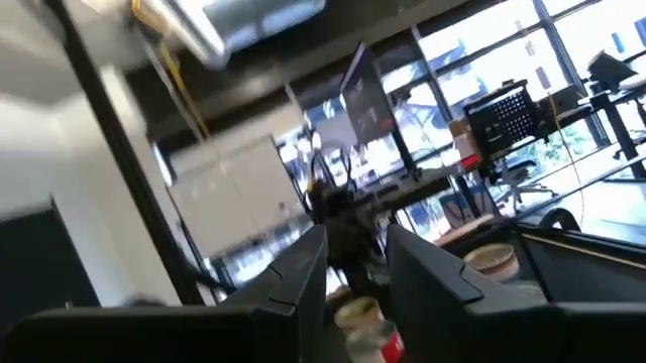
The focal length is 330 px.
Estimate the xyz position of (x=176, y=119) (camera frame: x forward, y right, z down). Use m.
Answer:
(2.911, -1.358, -0.561)

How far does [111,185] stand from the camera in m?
2.47

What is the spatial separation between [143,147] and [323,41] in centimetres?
185.9

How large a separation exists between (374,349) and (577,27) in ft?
13.01

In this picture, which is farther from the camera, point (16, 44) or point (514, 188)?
point (514, 188)

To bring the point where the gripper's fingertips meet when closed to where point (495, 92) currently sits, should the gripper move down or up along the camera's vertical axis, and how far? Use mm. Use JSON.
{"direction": "up", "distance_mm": 584}

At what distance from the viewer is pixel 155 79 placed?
2.90m

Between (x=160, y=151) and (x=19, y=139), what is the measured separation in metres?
0.96

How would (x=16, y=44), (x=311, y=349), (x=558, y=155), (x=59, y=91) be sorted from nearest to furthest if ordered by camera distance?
(x=311, y=349), (x=16, y=44), (x=59, y=91), (x=558, y=155)

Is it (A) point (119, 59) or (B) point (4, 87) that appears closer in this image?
(B) point (4, 87)

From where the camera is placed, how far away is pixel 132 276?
7.896 feet

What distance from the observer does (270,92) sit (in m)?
3.00

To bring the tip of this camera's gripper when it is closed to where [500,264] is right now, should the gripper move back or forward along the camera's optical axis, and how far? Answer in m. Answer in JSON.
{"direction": "forward", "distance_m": 0.406}

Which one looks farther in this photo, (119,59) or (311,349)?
(119,59)

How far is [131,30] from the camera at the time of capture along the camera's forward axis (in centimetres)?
241.5

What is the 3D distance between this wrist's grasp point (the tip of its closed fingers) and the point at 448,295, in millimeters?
48

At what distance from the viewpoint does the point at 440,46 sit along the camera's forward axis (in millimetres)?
3210

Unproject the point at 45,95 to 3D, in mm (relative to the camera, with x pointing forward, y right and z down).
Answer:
(2343, -2042, -629)

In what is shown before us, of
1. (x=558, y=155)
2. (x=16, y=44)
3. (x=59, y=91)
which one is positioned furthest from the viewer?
(x=558, y=155)

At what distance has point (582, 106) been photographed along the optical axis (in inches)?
92.27

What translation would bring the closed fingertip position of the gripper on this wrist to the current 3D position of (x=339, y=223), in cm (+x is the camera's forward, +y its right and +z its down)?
(47.7, 1.0, 5.5)

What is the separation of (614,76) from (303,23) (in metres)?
2.66

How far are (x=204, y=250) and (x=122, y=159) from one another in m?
2.40

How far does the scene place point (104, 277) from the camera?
225.1cm

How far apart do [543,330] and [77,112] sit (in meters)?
3.21

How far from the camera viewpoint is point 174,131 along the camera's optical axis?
2912 millimetres

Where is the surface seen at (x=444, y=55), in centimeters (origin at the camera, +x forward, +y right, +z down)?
(321.1, 114.7, -124.5)
